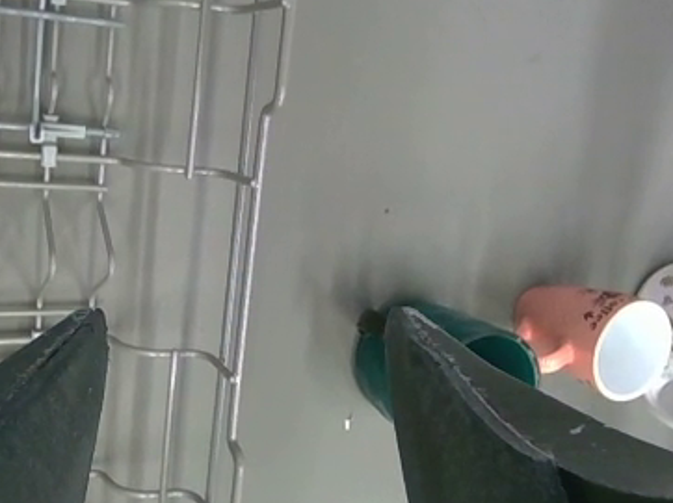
> Going by the picture, should the green mug at 484,333 be shifted right or left to make it more off-centre?
Right.
> Leave the rightmost of the two items and take the other. Which one gets taken, the pink mug at 608,338 or the green mug at 484,333?
The green mug.
